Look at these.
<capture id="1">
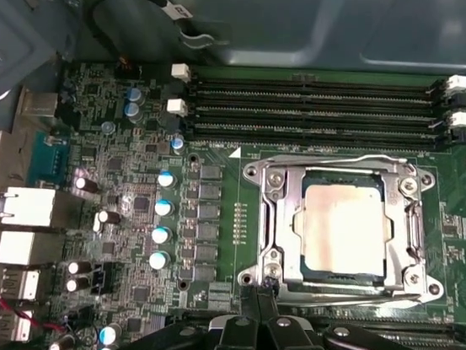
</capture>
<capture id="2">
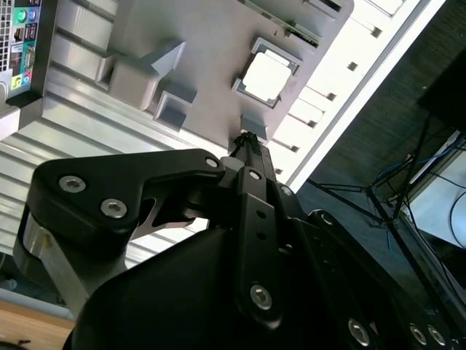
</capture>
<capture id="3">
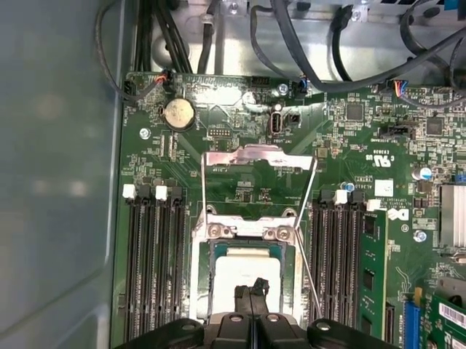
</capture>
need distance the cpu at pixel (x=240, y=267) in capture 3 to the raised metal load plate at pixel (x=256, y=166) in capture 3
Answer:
approximately 7.0 centimetres
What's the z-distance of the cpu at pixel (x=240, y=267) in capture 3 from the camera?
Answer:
approximately 19.0 centimetres
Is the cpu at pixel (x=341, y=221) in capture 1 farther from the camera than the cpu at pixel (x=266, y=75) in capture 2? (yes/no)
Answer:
no
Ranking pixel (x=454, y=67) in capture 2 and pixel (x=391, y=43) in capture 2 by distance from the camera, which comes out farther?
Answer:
pixel (x=454, y=67) in capture 2
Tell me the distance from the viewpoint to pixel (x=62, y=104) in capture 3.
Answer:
approximately 13.1 centimetres
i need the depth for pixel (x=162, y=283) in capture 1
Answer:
approximately 17.2 centimetres
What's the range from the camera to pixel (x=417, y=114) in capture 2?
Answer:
approximately 119.9 centimetres
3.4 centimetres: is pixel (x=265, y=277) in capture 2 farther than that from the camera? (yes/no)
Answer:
yes
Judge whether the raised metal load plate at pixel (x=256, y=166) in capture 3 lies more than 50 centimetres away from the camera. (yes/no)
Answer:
no
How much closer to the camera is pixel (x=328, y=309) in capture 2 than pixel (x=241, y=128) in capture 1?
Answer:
11.6 centimetres
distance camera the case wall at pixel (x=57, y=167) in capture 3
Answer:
approximately 13.0 centimetres
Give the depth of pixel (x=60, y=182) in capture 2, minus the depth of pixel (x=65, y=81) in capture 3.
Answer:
-5.8 centimetres
